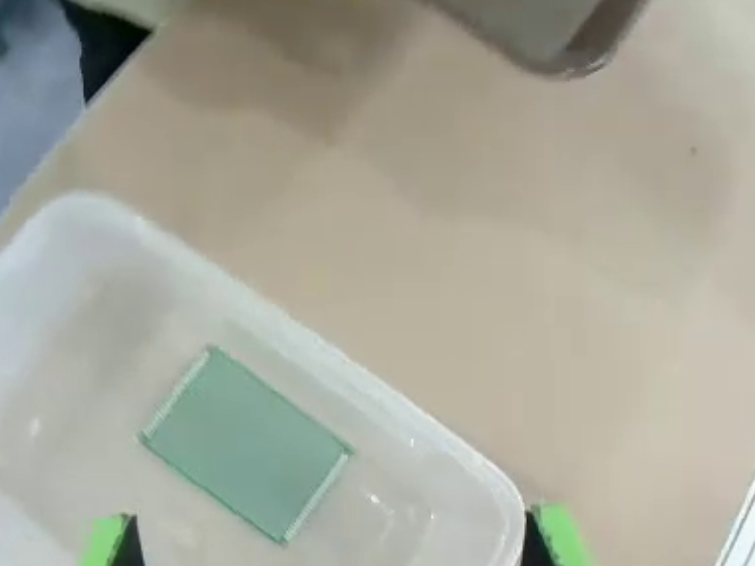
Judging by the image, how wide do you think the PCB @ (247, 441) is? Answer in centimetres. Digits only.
8.1
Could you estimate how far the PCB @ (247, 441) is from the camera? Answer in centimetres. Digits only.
46.2
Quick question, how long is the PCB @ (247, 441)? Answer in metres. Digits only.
0.116
